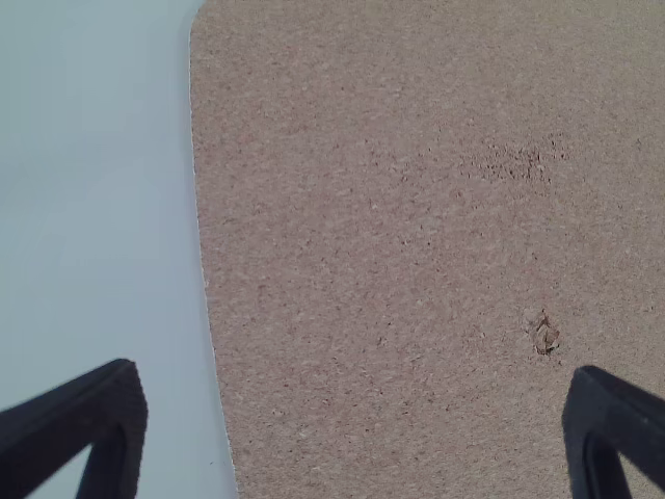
Is the spot at pixel (603, 280) more distant from the camera than 0.4 meters?
1. Yes
2. No
2
Is the spot at pixel (600, 453) more distant from the camera than 0.05 meters?
1. No
2. Yes
2
Is the spot at pixel (430, 438) more distant from the camera than 0.08 meters?
1. No
2. Yes
2
Is the spot at pixel (125, 98) more distant from the camera than 0.1 meters?
1. Yes
2. No
1
Is the spot at pixel (225, 362) more distant from the camera than 0.11 meters?
1. No
2. Yes
2
Is the spot at pixel (399, 268) more distant from the camera than 0.33 meters?
1. Yes
2. No
2
